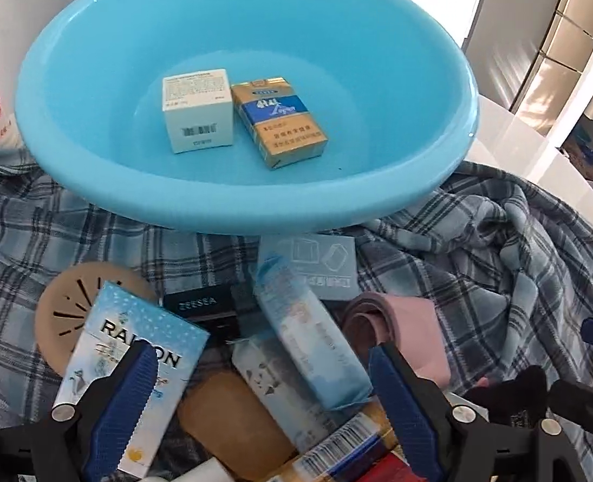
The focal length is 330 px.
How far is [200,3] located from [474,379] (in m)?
0.393

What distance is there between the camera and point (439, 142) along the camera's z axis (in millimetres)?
153

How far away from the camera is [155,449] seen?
0.418ft

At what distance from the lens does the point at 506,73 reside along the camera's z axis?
132.1 cm

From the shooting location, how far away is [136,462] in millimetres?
122

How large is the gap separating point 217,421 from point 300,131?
0.713ft

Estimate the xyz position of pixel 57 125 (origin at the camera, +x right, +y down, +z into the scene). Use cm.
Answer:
(-11.5, -5.9, 12.6)

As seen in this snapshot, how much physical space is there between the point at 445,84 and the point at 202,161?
0.192 meters

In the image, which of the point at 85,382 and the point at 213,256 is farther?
the point at 213,256

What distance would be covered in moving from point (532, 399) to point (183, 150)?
0.309m

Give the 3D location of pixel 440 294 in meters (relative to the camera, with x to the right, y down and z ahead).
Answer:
(0.107, 0.038, 0.227)

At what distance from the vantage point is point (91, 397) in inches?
2.75

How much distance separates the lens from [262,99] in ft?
0.877

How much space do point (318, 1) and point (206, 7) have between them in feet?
0.353

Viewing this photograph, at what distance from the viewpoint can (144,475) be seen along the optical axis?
122mm

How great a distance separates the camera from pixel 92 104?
20.0cm

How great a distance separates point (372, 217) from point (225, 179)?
0.150 m

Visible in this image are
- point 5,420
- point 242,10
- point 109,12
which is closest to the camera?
point 5,420

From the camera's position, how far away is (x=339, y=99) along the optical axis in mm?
300

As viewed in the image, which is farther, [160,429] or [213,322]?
[213,322]

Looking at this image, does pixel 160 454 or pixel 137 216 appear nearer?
pixel 137 216

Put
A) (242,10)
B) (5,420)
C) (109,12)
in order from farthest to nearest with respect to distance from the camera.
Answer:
(242,10) > (109,12) > (5,420)

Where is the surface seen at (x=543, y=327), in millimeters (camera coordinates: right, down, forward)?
(213, 69, 219)
